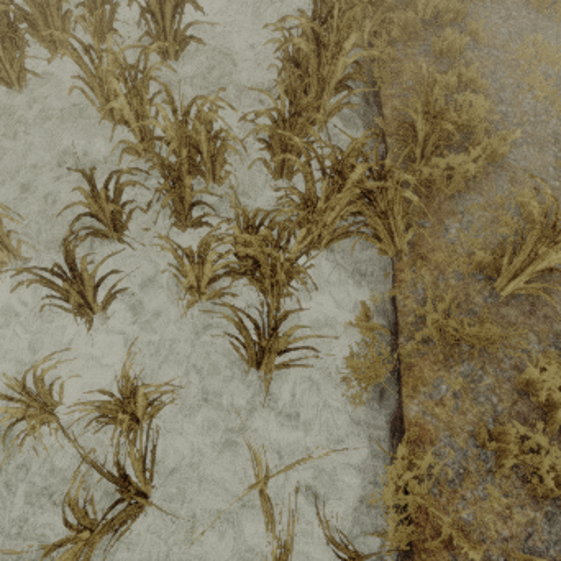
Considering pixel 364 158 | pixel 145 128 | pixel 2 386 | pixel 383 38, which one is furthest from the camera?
pixel 383 38

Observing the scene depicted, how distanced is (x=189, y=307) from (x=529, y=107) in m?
4.80

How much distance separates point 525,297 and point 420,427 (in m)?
1.67

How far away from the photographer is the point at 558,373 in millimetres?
4467

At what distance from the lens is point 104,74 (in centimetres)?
475

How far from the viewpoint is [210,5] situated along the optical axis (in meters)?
7.00

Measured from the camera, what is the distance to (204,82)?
642 centimetres

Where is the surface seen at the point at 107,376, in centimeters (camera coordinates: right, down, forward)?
(-159, 84, 497)

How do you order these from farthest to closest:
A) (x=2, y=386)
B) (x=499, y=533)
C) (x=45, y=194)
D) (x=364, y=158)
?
1. (x=45, y=194)
2. (x=2, y=386)
3. (x=499, y=533)
4. (x=364, y=158)

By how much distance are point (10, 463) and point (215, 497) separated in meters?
1.74

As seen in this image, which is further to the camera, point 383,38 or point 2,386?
point 383,38

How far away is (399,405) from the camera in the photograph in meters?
4.90

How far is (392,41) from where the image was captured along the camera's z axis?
6720 millimetres

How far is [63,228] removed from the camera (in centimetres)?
548

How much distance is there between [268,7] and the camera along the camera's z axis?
7074mm

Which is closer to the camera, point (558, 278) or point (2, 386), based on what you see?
point (2, 386)

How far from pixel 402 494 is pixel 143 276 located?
3.05 meters

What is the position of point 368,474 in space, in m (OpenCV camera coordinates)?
(0.75, 1.62, 4.78)

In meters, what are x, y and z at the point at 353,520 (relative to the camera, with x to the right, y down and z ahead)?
(0.60, 1.94, 4.67)

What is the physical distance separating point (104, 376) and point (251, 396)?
1.36 meters

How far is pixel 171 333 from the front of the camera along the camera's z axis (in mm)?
5169

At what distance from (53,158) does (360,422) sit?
431cm

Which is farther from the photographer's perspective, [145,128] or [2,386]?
[145,128]
